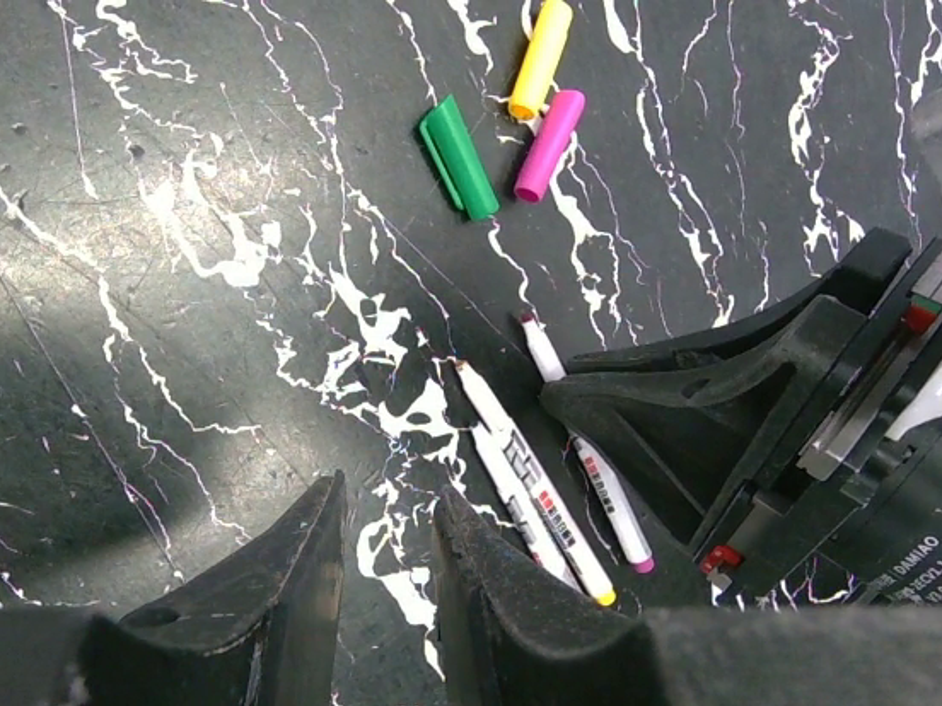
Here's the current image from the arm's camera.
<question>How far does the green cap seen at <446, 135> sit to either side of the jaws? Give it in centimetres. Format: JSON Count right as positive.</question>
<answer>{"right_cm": 1.8}</answer>
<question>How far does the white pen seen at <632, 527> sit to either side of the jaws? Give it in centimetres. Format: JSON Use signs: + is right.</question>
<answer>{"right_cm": 10.4}</answer>
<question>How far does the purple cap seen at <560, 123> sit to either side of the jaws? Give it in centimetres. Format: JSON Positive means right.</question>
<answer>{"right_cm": 6.1}</answer>
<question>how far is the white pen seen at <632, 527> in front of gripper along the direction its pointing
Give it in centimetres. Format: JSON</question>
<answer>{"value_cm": 6.7}</answer>
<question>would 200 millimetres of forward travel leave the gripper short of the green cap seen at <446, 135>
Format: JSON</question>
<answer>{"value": false}</answer>
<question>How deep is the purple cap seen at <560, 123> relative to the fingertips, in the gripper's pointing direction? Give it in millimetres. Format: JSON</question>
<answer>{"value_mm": 155}</answer>
